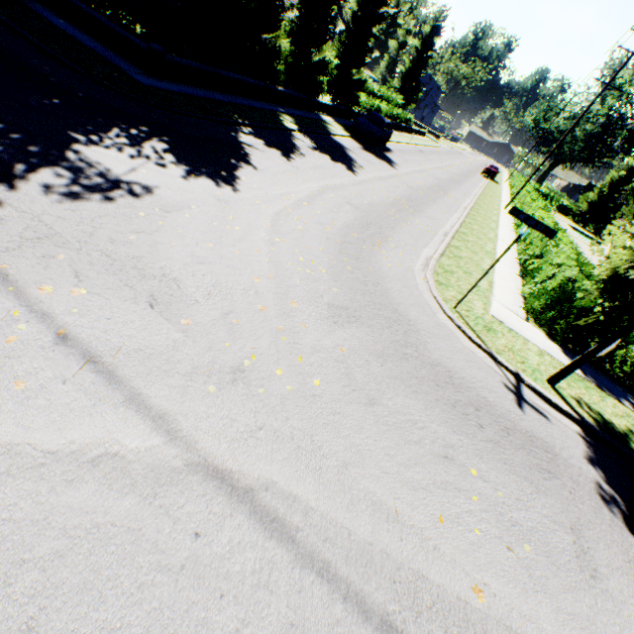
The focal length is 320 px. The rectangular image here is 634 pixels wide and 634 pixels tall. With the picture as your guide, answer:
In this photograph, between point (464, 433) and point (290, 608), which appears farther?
point (464, 433)

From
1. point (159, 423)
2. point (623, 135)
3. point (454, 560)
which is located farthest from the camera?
point (623, 135)

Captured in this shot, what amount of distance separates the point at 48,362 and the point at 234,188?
19.4 ft

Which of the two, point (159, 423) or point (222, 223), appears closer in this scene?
point (159, 423)

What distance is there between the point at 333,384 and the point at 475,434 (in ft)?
8.05

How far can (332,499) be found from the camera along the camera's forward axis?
329 centimetres

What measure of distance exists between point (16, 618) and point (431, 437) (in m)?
4.30

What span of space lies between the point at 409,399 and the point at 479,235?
511 inches

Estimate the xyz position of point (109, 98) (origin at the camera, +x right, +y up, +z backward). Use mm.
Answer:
(-5672, 5970, -8664)

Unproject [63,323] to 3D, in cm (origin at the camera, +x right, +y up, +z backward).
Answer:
(-278, -7, -348)

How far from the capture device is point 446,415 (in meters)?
4.95

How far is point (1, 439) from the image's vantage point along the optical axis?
2.55 meters

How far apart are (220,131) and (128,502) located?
36.9ft

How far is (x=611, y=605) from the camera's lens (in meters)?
3.75

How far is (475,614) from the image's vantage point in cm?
306

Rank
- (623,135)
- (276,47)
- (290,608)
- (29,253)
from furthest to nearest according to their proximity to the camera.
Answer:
(623,135) > (276,47) > (29,253) > (290,608)

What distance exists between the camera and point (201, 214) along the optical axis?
630cm

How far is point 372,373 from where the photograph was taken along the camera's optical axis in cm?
495

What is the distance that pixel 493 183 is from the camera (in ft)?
132

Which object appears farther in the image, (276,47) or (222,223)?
(276,47)

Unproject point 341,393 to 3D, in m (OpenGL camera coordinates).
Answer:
(0.34, -1.06, -4.39)

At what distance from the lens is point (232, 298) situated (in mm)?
4883

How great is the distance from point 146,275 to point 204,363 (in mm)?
1688
